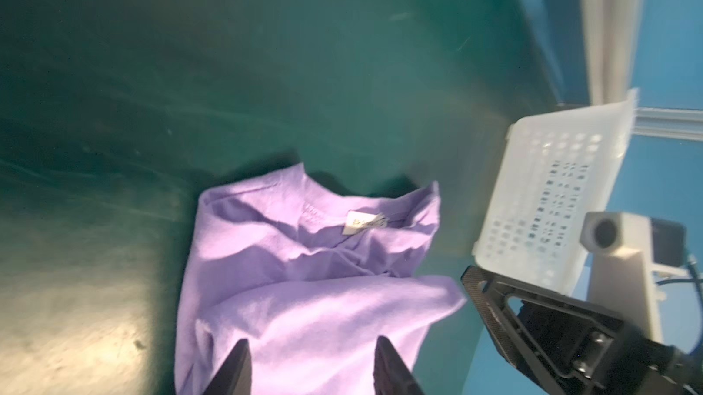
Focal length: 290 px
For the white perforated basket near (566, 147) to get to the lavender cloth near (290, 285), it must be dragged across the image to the left.
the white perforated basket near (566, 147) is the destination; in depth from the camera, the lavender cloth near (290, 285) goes farther
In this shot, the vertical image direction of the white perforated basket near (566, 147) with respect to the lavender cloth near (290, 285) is up.
